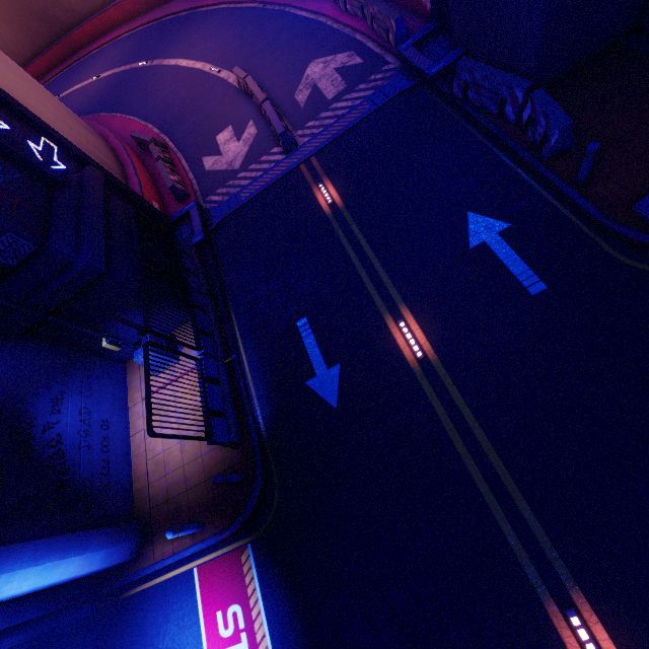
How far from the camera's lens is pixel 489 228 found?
8484 mm

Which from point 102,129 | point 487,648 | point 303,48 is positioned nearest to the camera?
point 487,648

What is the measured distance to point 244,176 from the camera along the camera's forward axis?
45.0 feet

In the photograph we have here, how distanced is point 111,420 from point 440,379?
10284 mm

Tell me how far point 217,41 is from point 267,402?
22626 millimetres

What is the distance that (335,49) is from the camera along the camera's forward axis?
563 inches

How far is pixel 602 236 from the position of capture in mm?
7328

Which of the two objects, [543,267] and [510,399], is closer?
[510,399]

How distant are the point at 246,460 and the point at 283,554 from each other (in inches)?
92.5

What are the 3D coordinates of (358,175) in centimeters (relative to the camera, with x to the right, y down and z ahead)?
(116, -506, 1105)

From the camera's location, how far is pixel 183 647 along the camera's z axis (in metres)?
7.92

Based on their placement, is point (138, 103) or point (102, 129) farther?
point (138, 103)

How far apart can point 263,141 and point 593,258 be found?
12.8 meters

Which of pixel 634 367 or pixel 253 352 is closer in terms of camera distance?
pixel 634 367

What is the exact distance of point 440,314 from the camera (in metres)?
8.21

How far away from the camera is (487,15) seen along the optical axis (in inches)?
350

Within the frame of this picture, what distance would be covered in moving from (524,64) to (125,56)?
1229 inches

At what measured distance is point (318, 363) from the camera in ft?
30.0

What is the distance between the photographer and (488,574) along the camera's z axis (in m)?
6.11

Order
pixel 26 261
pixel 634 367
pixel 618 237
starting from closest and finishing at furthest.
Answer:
1. pixel 634 367
2. pixel 618 237
3. pixel 26 261

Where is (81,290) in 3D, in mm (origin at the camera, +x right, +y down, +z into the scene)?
(-6771, -947, 9047)

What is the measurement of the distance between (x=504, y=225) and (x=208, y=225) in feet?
35.0

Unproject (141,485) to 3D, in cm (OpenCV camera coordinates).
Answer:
(-561, 493, 995)
